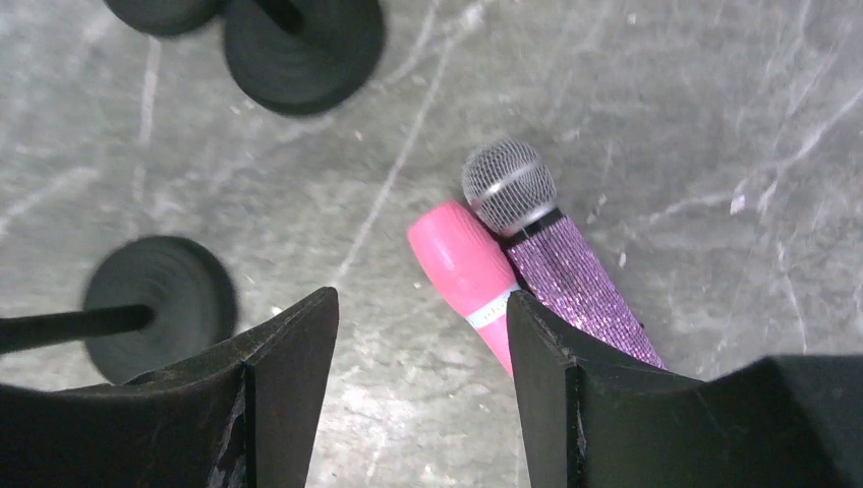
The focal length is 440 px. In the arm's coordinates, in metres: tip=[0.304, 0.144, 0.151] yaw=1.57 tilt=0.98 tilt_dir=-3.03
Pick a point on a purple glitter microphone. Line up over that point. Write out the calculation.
Purple glitter microphone: at (575, 285)
Where the gripper would land: (459, 293)
Error right in the image ≈ 0.062 m
Error up in the image ≈ 0.004 m
Image right, in the arm's axes = (cos(yaw), sin(yaw)) = (cos(1.57), sin(1.57)) = (0.001, 1.000)
Image up, in the arm's axes = (-sin(yaw), cos(yaw)) = (-1.000, 0.001)
Move = error right * image right + error up * image up = 0.062 * (0.001, 1.000) + 0.004 * (-1.000, 0.001) = (-0.004, 0.062) m
New position = tip + move = (0.304, 0.144) + (-0.004, 0.062) = (0.300, 0.206) m
Distance to move = sqrt((-0.004)^2 + 0.062^2) = 0.062 m
Already lined up (within 0.02 m)? 0.062 >= 0.02, so no
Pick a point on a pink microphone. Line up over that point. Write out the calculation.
Pink microphone: at (468, 264)
Where the gripper would land: (459, 293)
Error right in the image ≈ 0.006 m
Error up in the image ≈ 0.016 m
Image right, in the arm's axes = (cos(yaw), sin(yaw)) = (cos(1.57), sin(1.57)) = (0.001, 1.000)
Image up, in the arm's axes = (-sin(yaw), cos(yaw)) = (-1.000, 0.001)
Move = error right * image right + error up * image up = 0.006 * (0.001, 1.000) + 0.016 * (-1.000, 0.001) = (-0.016, 0.006) m
New position = tip + move = (0.304, 0.144) + (-0.016, 0.006) = (0.288, 0.150) m
Distance to move = sqrt((-0.016)^2 + 0.006^2) = 0.017 m
Already lined up (within 0.02 m)? 0.017 < 0.02, so yes
